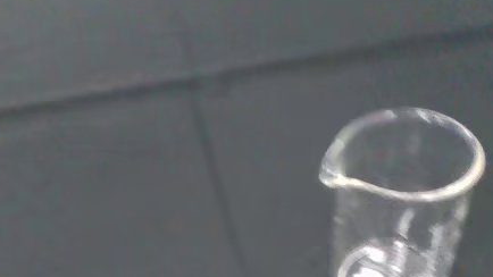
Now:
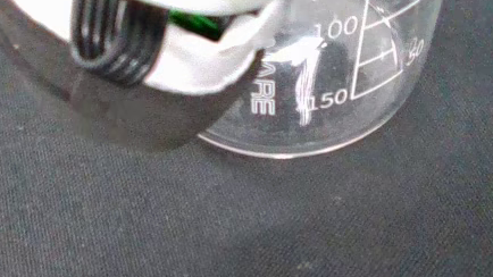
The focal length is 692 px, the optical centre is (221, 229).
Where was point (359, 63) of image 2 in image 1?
out of view
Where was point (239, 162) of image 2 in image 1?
out of view
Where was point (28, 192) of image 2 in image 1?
out of view
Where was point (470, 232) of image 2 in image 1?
out of view
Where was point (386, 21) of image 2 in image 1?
out of view
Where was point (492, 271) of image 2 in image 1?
out of view
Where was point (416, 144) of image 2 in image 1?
out of view
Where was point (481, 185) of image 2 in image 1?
out of view
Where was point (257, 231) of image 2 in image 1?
out of view
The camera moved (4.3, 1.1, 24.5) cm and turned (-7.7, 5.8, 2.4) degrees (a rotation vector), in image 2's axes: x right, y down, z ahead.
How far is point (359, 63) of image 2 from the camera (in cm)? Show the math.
In image 1: out of view, so can't triangulate
Depth ≈ 13.4 cm
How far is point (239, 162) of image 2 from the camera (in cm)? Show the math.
In image 1: out of view, so can't triangulate
Depth ≈ 14.9 cm
